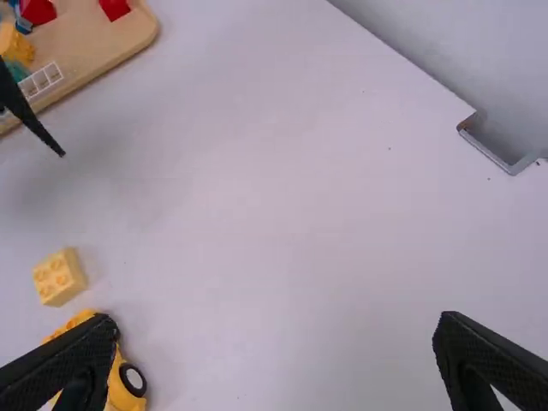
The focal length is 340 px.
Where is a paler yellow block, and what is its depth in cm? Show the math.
Position in the image: (60, 278)
Opposite edges: (50, 255), (67, 301)
Span in the image = sqrt((67 - 50)^2 + (301 - 255)^2) = 49 px
True span: about 4.4 cm
Distance = focal length * true span / span in the image = 340 * 4.4 / 49 = 30.5 cm
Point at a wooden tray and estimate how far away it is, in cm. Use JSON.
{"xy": [86, 44], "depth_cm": 43.7}
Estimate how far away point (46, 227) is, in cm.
33.5
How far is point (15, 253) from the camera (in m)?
0.329
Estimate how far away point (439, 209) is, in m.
0.279
